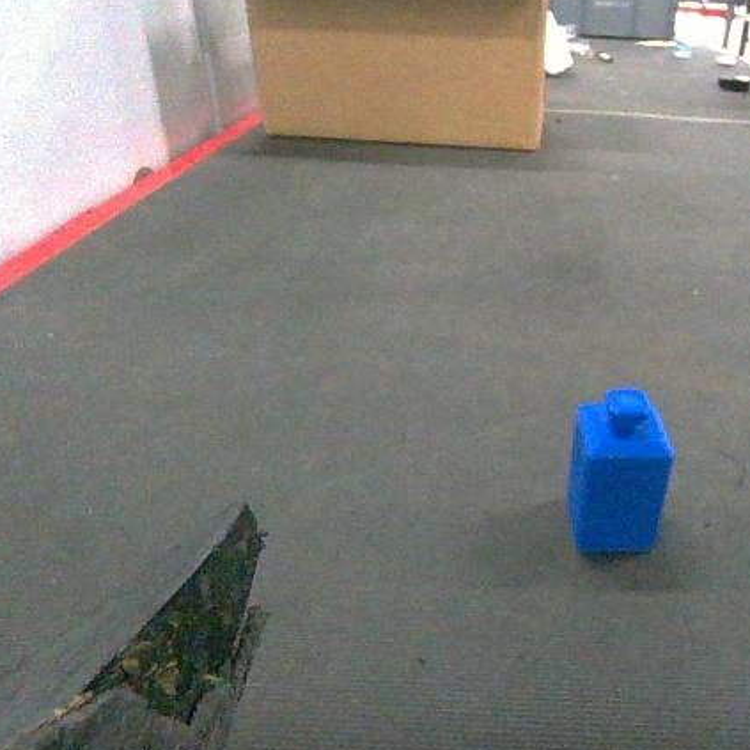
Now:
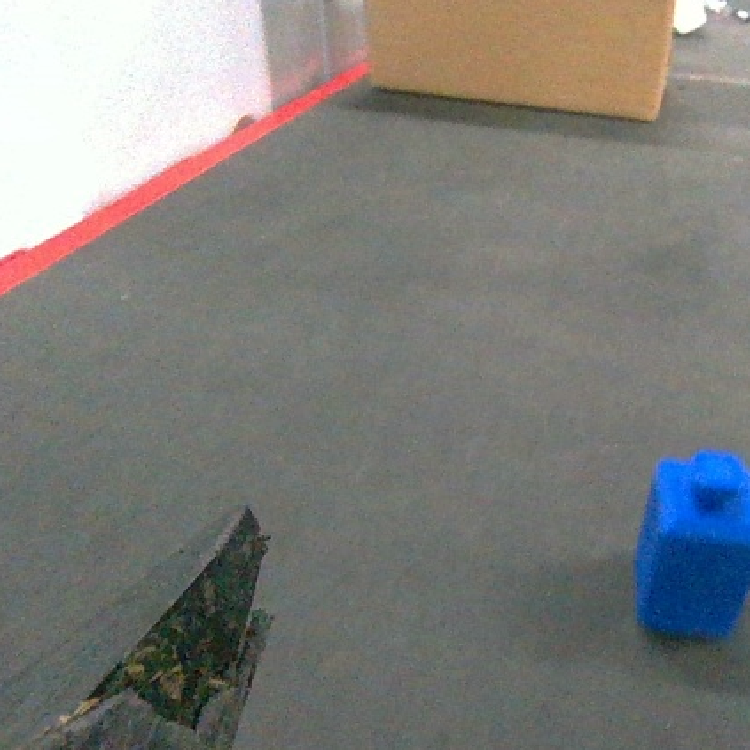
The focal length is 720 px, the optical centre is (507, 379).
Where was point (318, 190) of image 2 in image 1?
[228, 229]
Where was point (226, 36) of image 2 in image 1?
[118, 90]
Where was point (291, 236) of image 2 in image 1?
[209, 270]
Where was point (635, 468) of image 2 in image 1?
[558, 432]
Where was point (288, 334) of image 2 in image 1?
[221, 353]
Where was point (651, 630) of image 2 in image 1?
[588, 552]
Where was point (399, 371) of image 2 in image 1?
[334, 375]
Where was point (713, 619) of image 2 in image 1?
[638, 533]
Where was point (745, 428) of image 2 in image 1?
[647, 391]
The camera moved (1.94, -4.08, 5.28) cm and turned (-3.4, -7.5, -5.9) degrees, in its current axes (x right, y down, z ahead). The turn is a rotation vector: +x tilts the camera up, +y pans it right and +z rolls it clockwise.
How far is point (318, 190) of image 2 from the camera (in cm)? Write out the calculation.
Same point in image 1: (228, 229)
Lens distortion: small
Corrected for the turn = (228, 229) rotated by (3.4, 7.5, 5.9) degrees = (347, 168)
Parallax in x = 347 - 318 = 29 px
Pixels from centre = 347 - 507 = -160 px
Depth = (focal length * move right - pixels from centre * move ahead) / parallax = (720 * 1.94 - (-160) * 5.28) / 29 = (1396.8 - (-844.8)) / 29 = 2241.6 / 29 = 77.3 cm
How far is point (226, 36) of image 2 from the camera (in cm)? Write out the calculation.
Same point in image 1: (118, 90)
Lens distortion: small
Corrected for the turn = (118, 90) rotated by (3.4, 7.5, 5.9) degrees = (256, 24)
Parallax in x = 256 - 226 = 30 px
Pixels from centre = 256 - 507 = -251 px
Depth = (focal length * move right - pixels from centre * move ahead) / parallax = (720 * 1.94 - (-251) * 5.28) / 30 = (1396.8 - (-1325.28)) / 30 = 2722.08 / 30 = 90.7 cm
